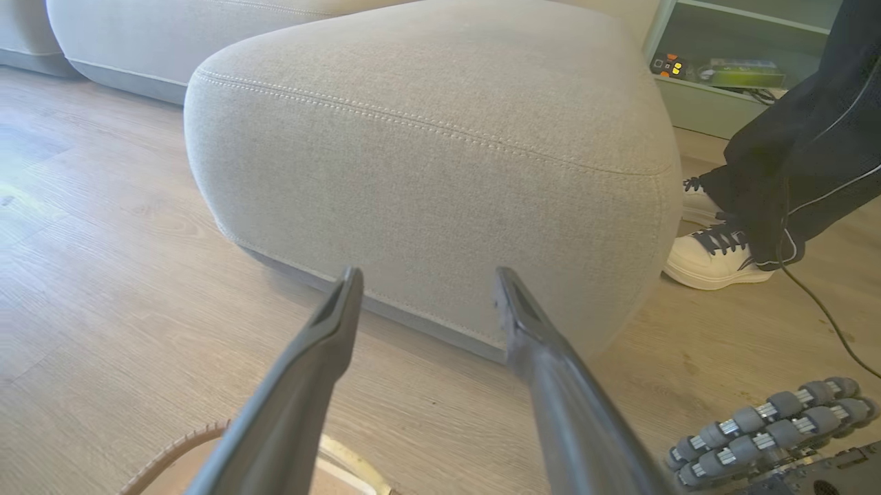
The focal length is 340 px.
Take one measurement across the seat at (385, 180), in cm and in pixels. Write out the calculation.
Real span ≈ 54.7 cm
Edge pixels: (195, 180), (681, 180)
Apparent span = 681 − 195 = 486 px
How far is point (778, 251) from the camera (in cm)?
61.1
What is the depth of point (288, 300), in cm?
56.0
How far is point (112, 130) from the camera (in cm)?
91.2
